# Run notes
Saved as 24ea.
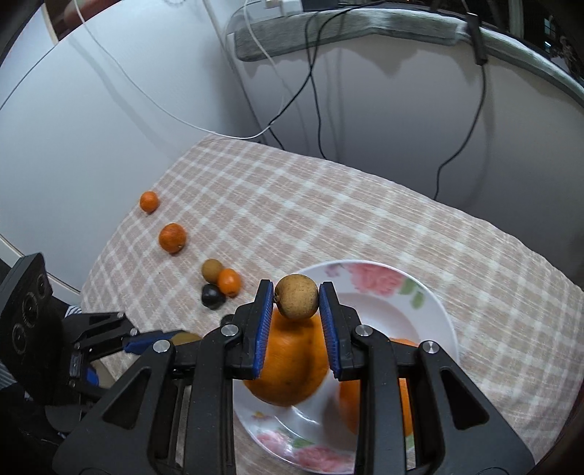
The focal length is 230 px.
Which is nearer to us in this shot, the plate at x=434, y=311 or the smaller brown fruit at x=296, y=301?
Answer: smaller brown fruit
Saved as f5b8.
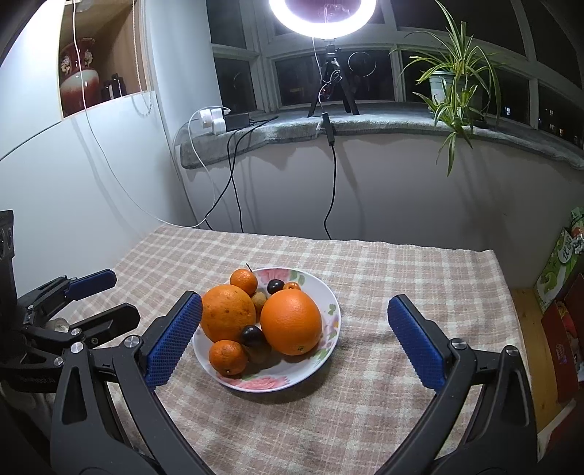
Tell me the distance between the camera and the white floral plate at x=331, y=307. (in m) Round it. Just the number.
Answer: 0.25
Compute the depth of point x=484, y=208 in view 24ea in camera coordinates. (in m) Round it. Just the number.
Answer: 0.31
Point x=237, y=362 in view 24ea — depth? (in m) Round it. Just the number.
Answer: 0.07
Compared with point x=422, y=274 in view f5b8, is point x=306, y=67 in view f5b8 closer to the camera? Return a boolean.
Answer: False
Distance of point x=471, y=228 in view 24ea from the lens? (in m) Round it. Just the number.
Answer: 0.20
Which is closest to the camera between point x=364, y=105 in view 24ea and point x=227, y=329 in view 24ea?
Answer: point x=227, y=329 in view 24ea
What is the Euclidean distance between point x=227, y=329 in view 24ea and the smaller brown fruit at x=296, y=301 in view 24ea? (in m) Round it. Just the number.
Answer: 0.05
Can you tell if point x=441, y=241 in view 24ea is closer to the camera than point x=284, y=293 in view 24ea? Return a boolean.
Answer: False
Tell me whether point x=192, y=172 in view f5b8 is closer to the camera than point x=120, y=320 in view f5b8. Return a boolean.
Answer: False
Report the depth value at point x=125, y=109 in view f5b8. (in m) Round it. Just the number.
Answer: 0.41
